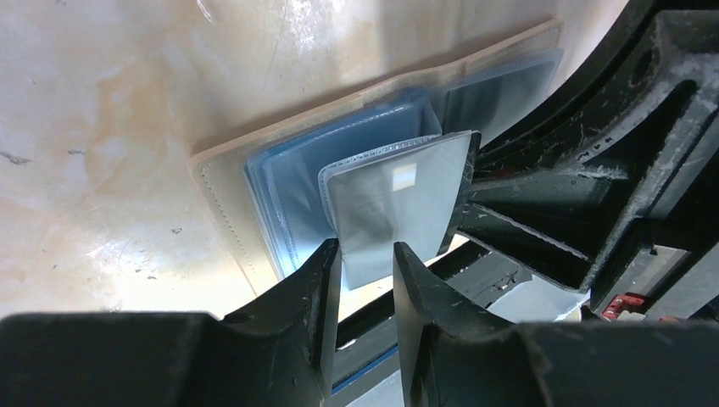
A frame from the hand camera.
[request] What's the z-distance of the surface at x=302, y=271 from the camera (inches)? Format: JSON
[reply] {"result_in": 4}
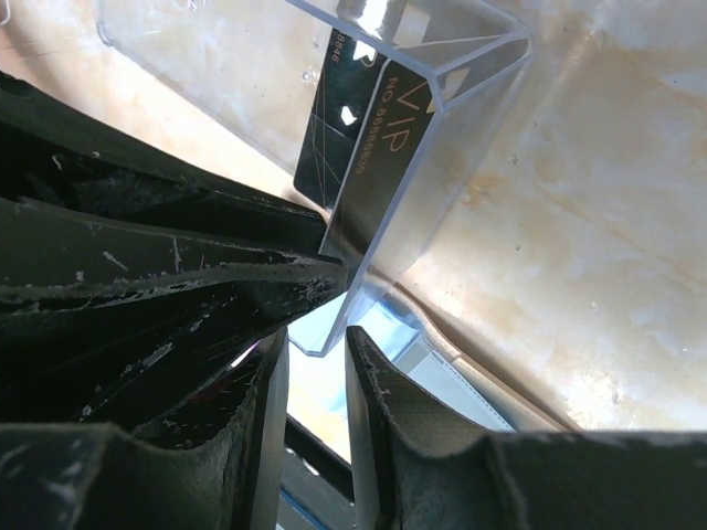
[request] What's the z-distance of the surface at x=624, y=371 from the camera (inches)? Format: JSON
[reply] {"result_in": 6}
